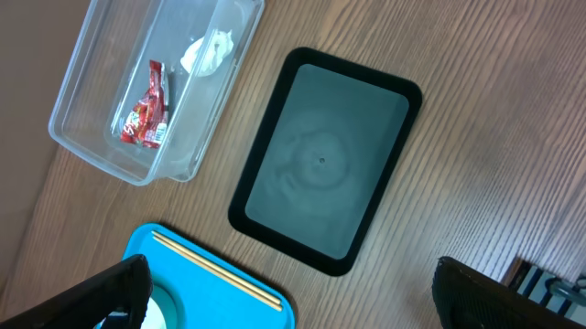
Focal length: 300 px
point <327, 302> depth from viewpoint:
43.2 cm.
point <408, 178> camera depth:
40.4 cm.
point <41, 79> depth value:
47.7 cm.
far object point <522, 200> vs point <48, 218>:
Point <48, 218>.
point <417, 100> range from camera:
39.7 cm.
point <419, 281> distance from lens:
40.2 cm.
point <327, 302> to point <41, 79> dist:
57.1 cm.
